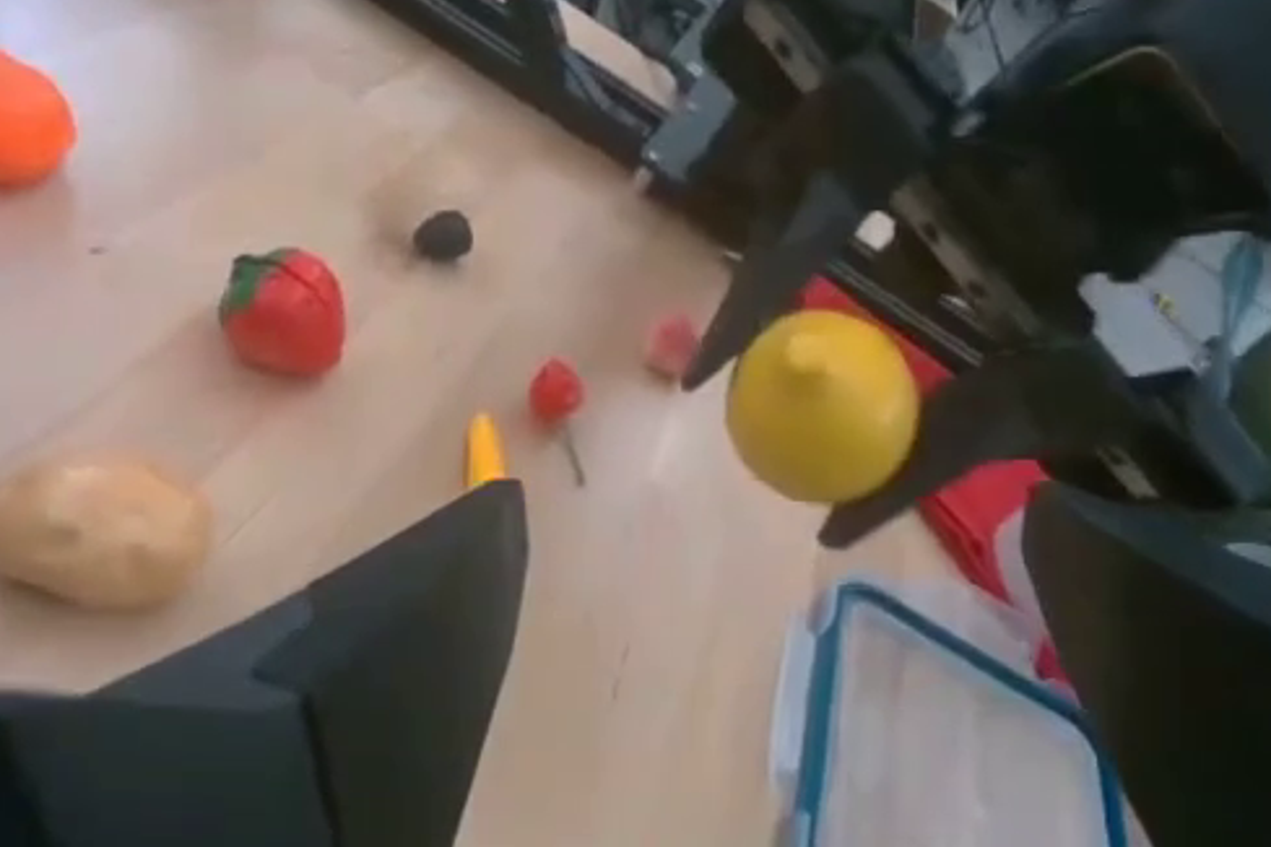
- Tell me the width of the round yellow toy lemon located at (822, 391) in the real world.
A) 0.04 m B) 0.09 m C) 0.06 m
- A) 0.04 m
- please estimate depth for the brown round fruit located at (94, 526)
A) 0.12 m B) 0.23 m C) 0.41 m D) 0.75 m
- B) 0.23 m
- If you measured straight from the brown round fruit located at (94, 526) to the round yellow toy lemon located at (822, 391) with a ruler, what would you get?
A) 0.42 m B) 0.29 m C) 0.20 m
- C) 0.20 m
